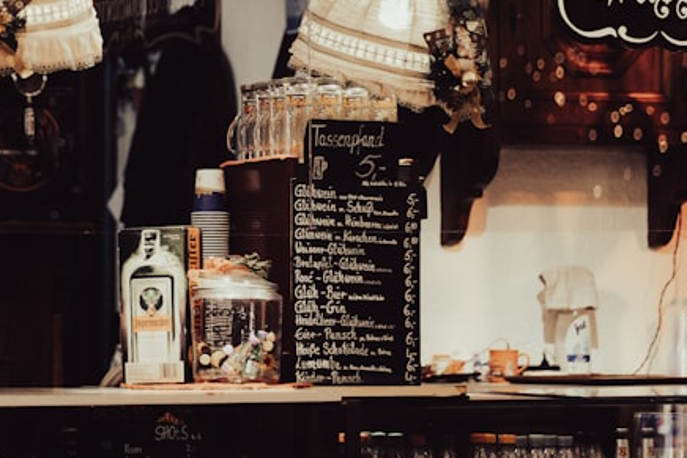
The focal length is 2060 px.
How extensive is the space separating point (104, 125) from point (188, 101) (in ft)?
1.56

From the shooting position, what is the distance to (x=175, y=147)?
352 inches

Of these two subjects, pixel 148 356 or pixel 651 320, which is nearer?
pixel 148 356

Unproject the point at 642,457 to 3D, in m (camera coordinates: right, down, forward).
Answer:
(0.88, 0.68, 6.19)

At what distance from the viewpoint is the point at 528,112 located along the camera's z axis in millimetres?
8296

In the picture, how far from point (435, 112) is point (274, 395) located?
2.56m

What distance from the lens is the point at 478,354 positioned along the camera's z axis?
8.42m

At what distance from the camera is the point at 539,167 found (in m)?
8.69

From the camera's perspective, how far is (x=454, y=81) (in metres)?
6.59

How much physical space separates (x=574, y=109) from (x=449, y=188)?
600 millimetres

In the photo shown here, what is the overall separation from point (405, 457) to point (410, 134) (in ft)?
3.52

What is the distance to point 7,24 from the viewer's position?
238 inches

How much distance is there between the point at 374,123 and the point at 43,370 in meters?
3.01

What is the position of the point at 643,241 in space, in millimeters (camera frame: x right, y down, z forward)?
(1267, 52, 8782)

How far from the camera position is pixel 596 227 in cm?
875

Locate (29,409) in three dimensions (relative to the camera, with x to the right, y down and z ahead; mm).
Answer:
(-868, 500, 5678)

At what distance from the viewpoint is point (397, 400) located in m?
5.96

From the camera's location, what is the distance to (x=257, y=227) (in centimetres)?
634

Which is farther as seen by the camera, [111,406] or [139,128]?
[139,128]

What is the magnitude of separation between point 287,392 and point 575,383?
156cm
